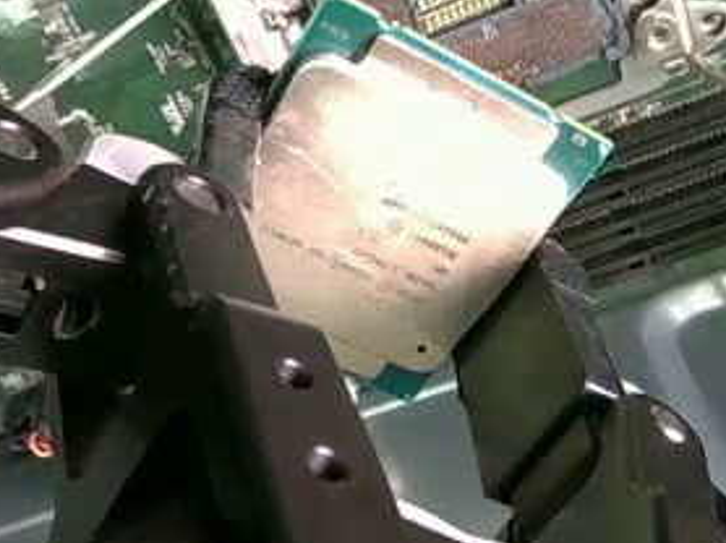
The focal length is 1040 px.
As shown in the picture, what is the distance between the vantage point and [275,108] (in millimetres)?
143

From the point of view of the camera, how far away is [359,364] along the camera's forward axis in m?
0.156

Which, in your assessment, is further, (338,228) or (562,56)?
(562,56)

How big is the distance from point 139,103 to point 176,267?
0.419ft

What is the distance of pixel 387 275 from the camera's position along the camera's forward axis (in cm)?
14.9

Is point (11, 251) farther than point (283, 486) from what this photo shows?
Yes

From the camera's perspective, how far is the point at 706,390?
23.4 cm

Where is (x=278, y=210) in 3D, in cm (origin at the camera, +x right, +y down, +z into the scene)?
(-1.2, -0.9, 14.5)

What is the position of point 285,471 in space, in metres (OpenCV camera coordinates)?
(-0.006, 0.015, 0.079)

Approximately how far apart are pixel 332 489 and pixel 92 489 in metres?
0.038

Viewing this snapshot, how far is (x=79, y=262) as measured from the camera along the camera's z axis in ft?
0.366

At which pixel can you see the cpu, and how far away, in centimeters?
(408, 217), 14.6 centimeters

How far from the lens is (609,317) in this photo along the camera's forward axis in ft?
0.842

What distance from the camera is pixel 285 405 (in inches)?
3.39

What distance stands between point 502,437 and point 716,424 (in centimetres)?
10.3

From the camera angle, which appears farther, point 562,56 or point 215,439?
point 562,56

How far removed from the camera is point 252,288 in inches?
4.18

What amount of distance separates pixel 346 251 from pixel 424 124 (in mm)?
21
